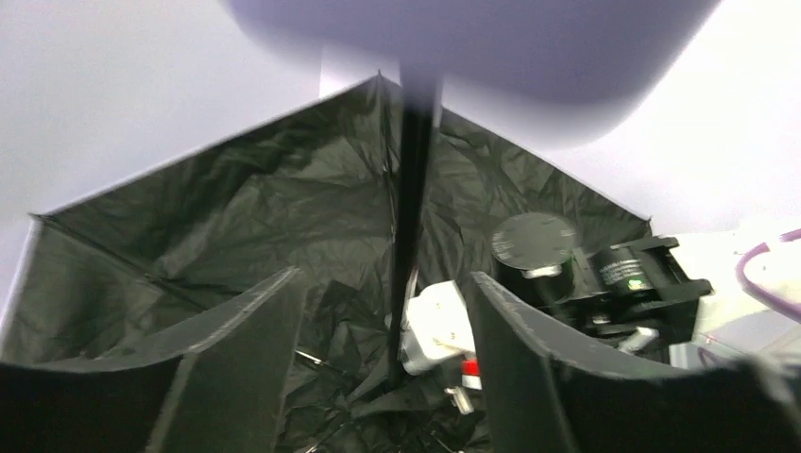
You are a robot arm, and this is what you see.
How far should you strafe to line up with the canopy?
(1) left by 17.1 cm
(2) right by 17.1 cm

1

How far in front of the tool tip does the canopy sit along the approach axis, ignoring sideways offset?
(1) 7.1 cm
(2) 3.5 cm
(3) 29.6 cm
(4) 14.5 cm

3

